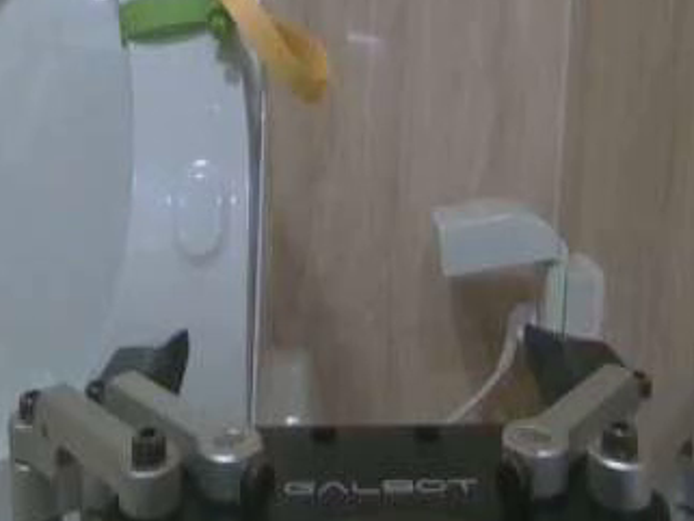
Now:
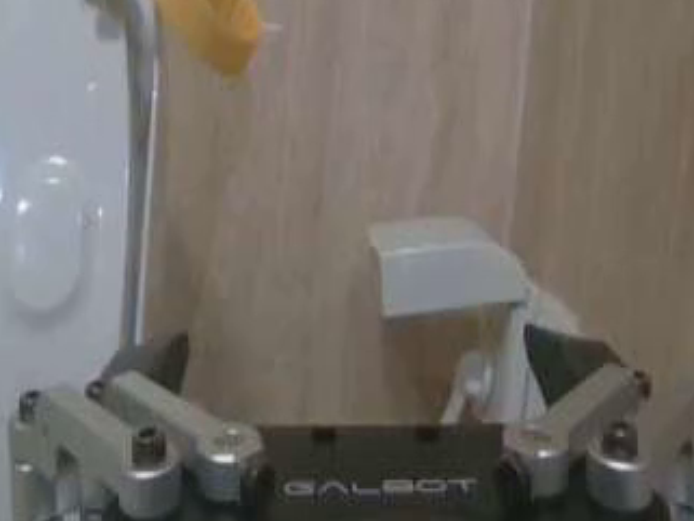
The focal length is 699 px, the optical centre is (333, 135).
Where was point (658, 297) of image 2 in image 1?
[648, 246]
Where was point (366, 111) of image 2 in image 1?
[431, 114]
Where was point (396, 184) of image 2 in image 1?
[458, 173]
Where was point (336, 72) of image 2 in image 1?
[405, 84]
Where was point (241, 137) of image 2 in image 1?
[330, 142]
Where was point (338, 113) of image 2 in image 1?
[408, 117]
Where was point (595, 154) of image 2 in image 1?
[611, 138]
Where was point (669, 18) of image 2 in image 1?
[655, 27]
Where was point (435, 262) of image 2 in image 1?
[481, 230]
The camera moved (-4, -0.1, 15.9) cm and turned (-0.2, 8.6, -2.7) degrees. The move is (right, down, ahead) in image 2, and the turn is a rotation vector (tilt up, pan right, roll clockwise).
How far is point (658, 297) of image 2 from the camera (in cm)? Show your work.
Same point in image 1: (648, 246)
Lens distortion: small, but non-square pixels can throw off triangulation
Estimated depth ≈ 44.4 cm
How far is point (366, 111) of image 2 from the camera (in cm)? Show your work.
Same point in image 1: (431, 114)
Lens distortion: small
Without the rotation = (431, 114) rotated by (0.2, -8.6, 2.7) degrees = (326, 114)
Parallax in x = 326 - 366 = -40 px
Pixels from centre = 326 - 333 = -7 px
Depth = (focal length · move right - pixels from centre · move ahead) / parallax = (699 · (-4) - (-7) · 15.9) / (-40) = (-2796 - (-111.3)) / (-40) = -2684.7 / (-40) = 67.1 cm
